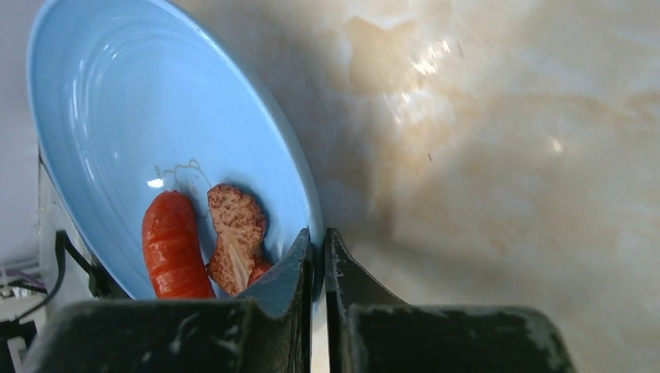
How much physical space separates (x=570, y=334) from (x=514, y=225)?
1.43 inches

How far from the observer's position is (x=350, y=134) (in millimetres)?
141

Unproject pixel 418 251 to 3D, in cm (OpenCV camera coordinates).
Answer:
(3.4, 2.4, 13.0)

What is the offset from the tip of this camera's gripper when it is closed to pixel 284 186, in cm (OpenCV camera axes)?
(-1.6, -2.2, 0.2)

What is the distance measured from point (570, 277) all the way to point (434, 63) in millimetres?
80

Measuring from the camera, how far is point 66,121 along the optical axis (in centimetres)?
20.0

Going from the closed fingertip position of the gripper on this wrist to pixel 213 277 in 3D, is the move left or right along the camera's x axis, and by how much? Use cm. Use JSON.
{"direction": "left", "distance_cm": 6.2}

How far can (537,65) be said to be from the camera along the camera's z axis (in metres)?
0.097

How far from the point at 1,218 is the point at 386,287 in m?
0.593

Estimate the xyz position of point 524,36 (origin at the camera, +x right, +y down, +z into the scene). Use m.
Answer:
(0.057, -0.044, 0.097)

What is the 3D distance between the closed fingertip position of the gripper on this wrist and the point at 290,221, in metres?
0.016

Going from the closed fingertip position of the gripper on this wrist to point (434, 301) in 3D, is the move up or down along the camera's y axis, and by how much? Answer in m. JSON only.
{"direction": "down", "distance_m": 0.023}

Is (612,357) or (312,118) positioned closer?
(612,357)

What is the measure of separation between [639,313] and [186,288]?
0.183 meters

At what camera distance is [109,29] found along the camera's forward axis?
160 mm

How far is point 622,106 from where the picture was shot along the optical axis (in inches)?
3.41

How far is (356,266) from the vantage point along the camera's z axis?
99mm

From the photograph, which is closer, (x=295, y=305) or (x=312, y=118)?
(x=295, y=305)

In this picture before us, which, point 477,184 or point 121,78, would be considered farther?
point 121,78

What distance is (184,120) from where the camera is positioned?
0.176 m

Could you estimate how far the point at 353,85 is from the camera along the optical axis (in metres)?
0.136

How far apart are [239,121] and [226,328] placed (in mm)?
132

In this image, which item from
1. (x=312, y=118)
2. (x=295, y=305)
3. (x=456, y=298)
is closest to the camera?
(x=295, y=305)

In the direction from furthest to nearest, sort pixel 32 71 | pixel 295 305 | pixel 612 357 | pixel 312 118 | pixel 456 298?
pixel 32 71, pixel 312 118, pixel 456 298, pixel 612 357, pixel 295 305

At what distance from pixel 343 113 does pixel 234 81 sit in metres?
0.048

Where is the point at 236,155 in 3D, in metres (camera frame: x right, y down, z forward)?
(-0.046, -0.016, 0.163)

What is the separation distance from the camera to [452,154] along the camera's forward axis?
116 mm
